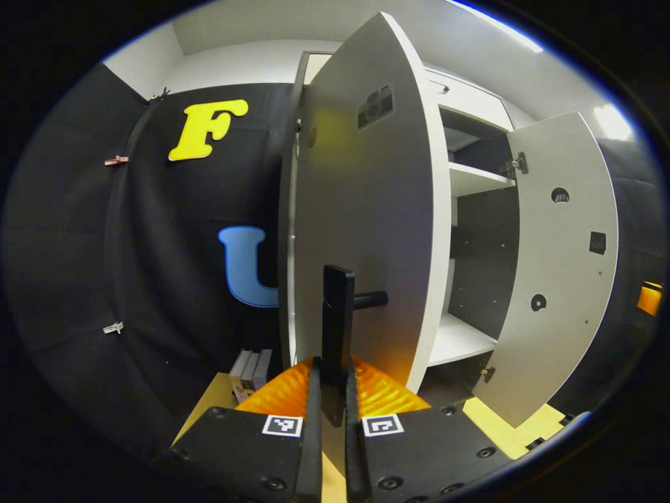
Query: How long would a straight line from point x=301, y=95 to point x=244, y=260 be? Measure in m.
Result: 0.162
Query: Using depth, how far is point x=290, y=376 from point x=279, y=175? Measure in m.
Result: 0.158
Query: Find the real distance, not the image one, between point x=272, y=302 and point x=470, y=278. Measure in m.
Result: 0.153
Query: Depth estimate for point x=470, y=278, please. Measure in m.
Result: 0.134
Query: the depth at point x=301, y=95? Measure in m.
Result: 0.141
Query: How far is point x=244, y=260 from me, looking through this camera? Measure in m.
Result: 0.165
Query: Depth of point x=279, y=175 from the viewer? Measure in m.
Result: 0.166
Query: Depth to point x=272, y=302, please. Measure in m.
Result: 0.173
